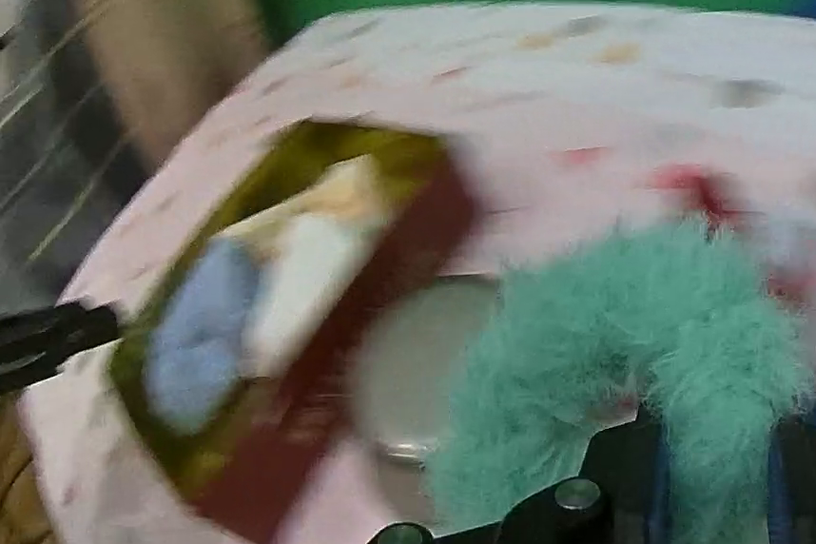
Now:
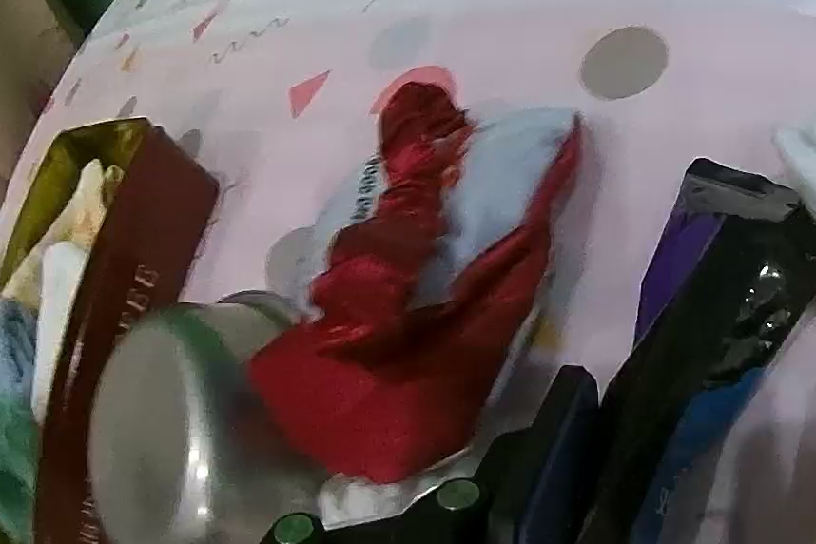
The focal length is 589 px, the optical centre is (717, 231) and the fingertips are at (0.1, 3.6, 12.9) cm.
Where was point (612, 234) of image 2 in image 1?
out of view
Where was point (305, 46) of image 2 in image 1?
[571, 122]
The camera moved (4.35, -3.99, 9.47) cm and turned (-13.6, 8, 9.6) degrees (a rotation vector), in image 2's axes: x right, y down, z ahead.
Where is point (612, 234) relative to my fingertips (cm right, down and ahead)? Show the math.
Match in image 1: out of view, so can't triangulate
Depth by eye ≈ 16.3 cm
Right of the camera = (x - centre x) × depth / focal length = (612 - 717) × 16.3 / 589 = -2.9 cm
Down from the camera = (y - centre y) × depth / focal length = (234 - 231) × 16.3 / 589 = 0.1 cm
Offset = (right, down, depth) - fingertips = (-2.9, 0.1, 16.3) - (0.1, 3.6, 12.9) = (-3.0, -3.5, 3.4) cm
Is that point where the fingertips would close? no
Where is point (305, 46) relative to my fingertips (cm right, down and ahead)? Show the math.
Match in image 1: (571, 122)
Lens distortion: too large to triangulate
Depth by eye ≈ 22.4 cm
Right of the camera ≈ -20.0 cm
Down from the camera ≈ -9.0 cm
Offset = (right, down, depth) - fingertips = (-20.0, -9.0, 22.4) - (0.1, 3.6, 12.9) = (-20.1, -12.6, 9.5) cm
Is that point where the fingertips would close? no
